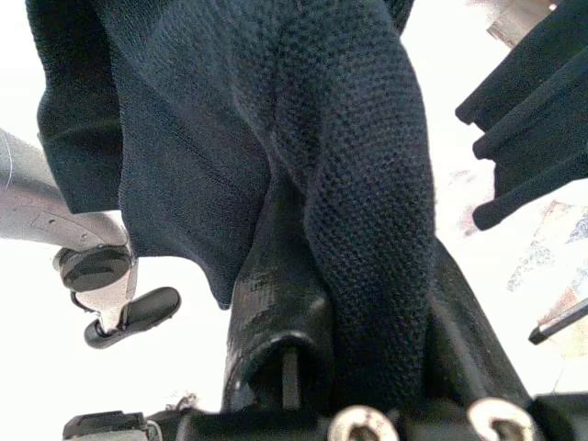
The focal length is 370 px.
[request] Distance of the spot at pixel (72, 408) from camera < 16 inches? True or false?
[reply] false
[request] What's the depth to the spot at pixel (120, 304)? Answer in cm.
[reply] 53.0 centimetres
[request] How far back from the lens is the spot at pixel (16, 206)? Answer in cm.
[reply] 30.2 centimetres
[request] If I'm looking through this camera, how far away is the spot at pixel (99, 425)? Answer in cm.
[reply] 34.8 centimetres
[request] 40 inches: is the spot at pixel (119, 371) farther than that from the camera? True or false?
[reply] false
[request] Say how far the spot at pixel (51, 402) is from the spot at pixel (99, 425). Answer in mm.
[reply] 402 millimetres
